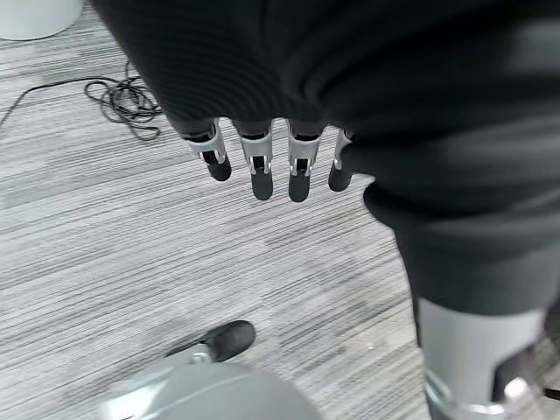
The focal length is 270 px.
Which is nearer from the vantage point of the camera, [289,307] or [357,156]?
[357,156]

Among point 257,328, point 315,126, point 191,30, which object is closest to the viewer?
point 191,30

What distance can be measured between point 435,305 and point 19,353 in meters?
0.73

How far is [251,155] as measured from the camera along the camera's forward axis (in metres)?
0.18

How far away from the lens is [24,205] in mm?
588

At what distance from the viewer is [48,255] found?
1.869ft

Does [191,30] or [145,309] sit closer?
[191,30]

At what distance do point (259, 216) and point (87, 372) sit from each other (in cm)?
46.2

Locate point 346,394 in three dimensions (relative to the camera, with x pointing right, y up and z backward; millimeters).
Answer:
(133, -366, -597)

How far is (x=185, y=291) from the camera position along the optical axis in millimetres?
595

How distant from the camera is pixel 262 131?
0.463 feet

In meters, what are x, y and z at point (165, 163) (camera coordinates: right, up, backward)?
(-0.297, 0.156, -0.678)

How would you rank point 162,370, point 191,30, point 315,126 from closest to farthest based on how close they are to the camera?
point 191,30 → point 315,126 → point 162,370

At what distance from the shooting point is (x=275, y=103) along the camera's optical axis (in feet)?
0.25

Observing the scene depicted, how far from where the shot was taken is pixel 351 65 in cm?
5.0

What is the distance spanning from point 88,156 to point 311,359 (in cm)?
69.6

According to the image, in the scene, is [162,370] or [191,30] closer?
[191,30]

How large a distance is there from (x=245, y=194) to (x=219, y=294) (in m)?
0.25

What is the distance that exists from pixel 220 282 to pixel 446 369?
0.58m

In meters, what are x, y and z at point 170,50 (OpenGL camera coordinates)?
(-0.025, 0.038, -0.060)

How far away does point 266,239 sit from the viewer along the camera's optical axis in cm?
66.8

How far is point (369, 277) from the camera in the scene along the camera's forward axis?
69.3 cm
